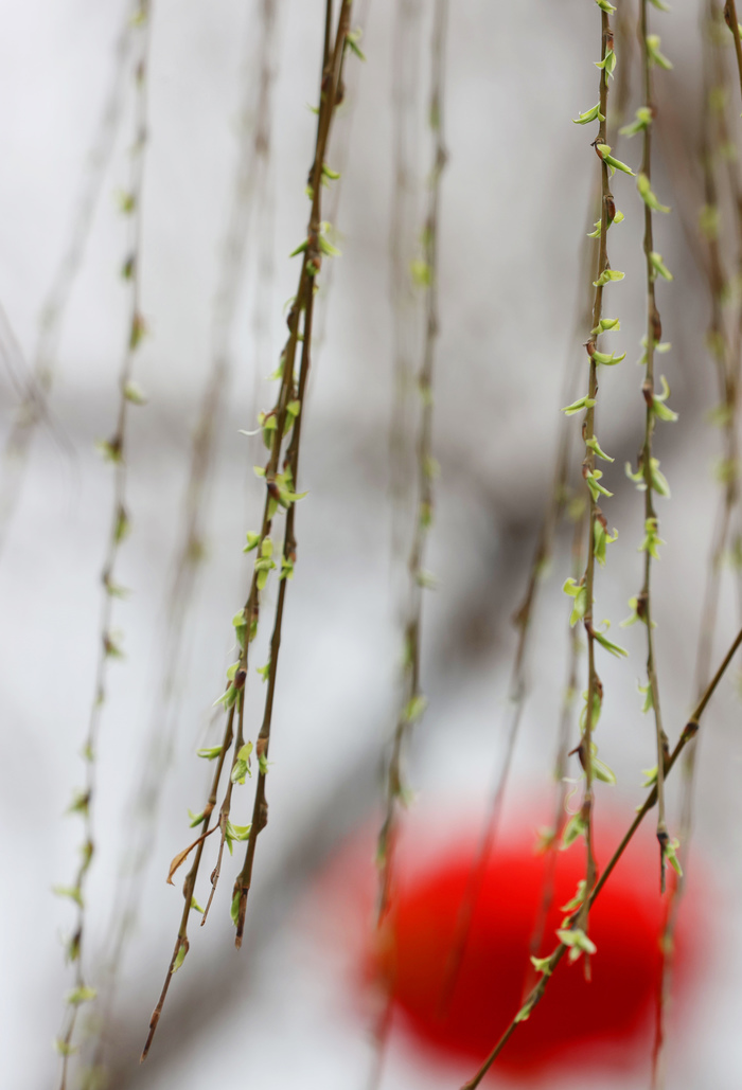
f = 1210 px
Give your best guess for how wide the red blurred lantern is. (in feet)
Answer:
1.3 ft
